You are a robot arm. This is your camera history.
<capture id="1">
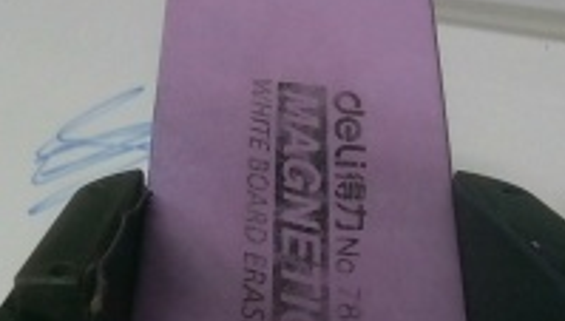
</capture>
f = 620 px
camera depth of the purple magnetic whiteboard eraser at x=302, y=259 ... 3.5 in
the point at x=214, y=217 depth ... 3.6 in
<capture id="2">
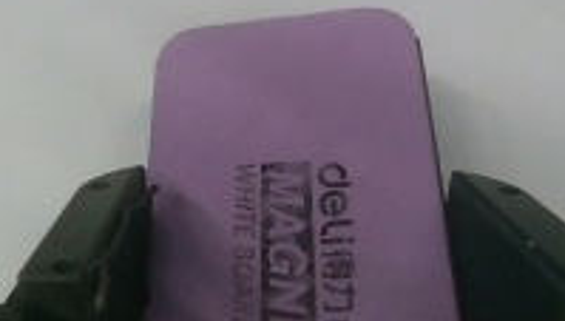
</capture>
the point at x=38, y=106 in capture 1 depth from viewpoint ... 13.0 in
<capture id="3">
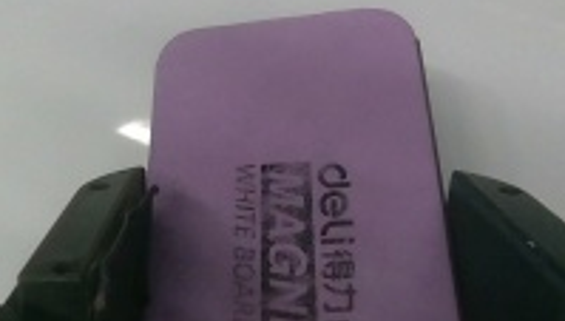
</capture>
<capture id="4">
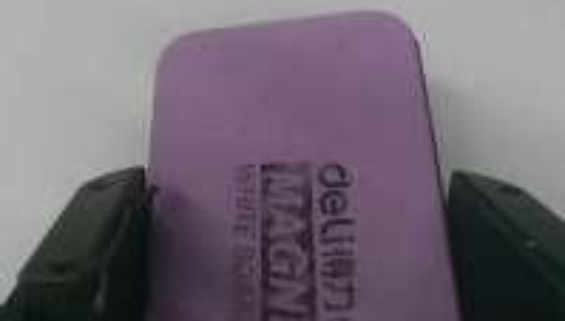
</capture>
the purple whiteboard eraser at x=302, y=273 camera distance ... 3.3 in
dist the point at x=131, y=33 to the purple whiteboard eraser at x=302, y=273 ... 4.1 in
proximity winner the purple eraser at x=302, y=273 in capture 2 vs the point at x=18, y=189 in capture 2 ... the purple eraser at x=302, y=273 in capture 2
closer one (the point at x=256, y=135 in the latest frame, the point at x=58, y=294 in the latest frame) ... the point at x=58, y=294 in the latest frame
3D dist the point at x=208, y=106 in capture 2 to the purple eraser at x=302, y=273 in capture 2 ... 1.2 in
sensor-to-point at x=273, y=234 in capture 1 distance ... 3.6 in
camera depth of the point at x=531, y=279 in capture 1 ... 3.0 in
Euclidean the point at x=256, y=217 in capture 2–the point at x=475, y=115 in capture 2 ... 2.9 in
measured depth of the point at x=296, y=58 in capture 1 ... 4.2 in
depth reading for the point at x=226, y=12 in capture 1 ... 4.4 in
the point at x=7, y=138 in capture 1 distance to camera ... 12.7 in
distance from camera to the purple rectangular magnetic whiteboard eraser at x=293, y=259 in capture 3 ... 3.4 in
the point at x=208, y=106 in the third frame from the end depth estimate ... 3.9 in
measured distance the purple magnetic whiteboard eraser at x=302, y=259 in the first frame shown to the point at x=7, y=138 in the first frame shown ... 10.9 in
